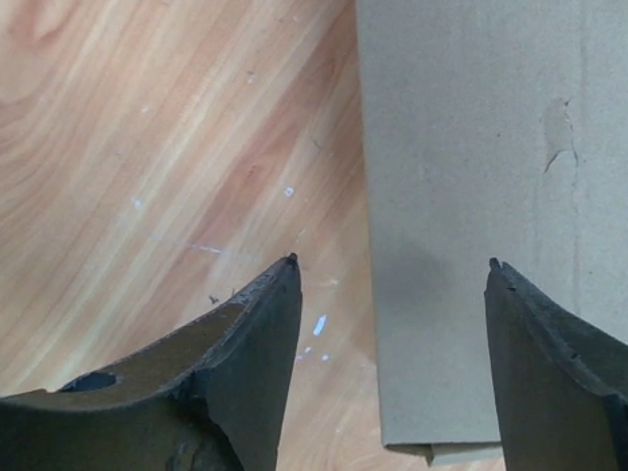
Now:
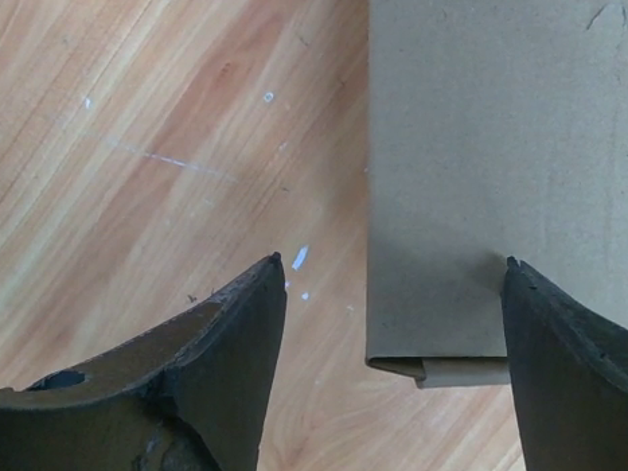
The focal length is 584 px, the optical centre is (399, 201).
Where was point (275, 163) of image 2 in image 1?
[295, 247]
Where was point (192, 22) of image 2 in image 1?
[223, 133]
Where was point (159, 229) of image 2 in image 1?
[199, 307]
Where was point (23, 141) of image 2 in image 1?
[84, 239]
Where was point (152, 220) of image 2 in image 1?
[194, 299]
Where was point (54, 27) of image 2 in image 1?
[108, 143]
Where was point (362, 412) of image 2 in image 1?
[377, 455]
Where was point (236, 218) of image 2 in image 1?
hidden
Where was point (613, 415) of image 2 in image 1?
on the gripper
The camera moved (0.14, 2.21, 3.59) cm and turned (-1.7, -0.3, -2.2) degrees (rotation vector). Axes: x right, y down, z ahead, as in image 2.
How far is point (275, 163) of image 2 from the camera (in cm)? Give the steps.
In image 1: (295, 247)
Lens distortion: small
With the camera's turn undone = (295, 247) rotated by (1.7, 0.3, 2.2) degrees = (297, 226)
Shift in y = 226 - 163 = 63 px
Pixels from centre = 226 - 201 = 25 px
Depth = (focal length * move down - pixels from centre * move ahead) / shift = (584 * 2.21 - 25 * 3.59) / 63 = (1290.64 - 89.75) / 63 = 1200.89 / 63 = 19.1 cm
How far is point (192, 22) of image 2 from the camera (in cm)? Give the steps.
In image 1: (223, 133)
Lens distortion: small
With the camera's turn undone = (223, 133) rotated by (1.7, 0.3, 2.2) degrees = (229, 109)
Shift in y = 109 - 22 = 87 px
Pixels from centre = 109 - 201 = -92 px
Depth = (focal length * move down - pixels from centre * move ahead) / shift = (584 * 2.21 - (-92) * 3.59) / 87 = (1290.64 - (-330.28)) / 87 = 1620.92 / 87 = 18.6 cm
